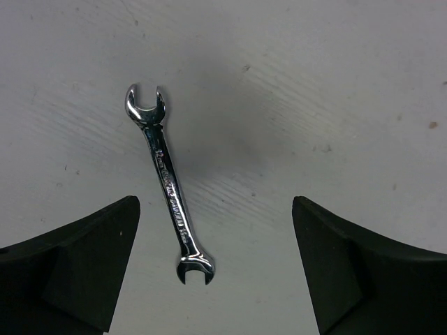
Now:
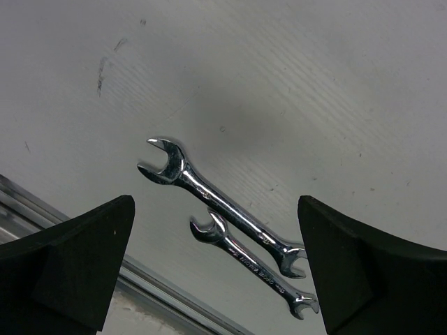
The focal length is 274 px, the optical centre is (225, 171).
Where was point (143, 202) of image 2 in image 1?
out of view
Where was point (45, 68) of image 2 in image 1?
out of view
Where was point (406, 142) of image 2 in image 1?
out of view
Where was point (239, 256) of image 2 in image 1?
out of view
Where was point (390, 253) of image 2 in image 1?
on the gripper
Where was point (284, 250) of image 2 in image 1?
out of view
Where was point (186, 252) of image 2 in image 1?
out of view
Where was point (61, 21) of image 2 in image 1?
out of view
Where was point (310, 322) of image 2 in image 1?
out of view
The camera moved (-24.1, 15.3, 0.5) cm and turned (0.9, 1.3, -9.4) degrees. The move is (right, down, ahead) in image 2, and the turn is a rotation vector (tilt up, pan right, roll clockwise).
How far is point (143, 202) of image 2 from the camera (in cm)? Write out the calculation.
Same point in image 1: out of view, so can't triangulate
Depth ≈ 23.0 cm
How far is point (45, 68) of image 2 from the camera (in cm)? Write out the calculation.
Same point in image 1: out of view, so can't triangulate
Depth ≈ 19.4 cm
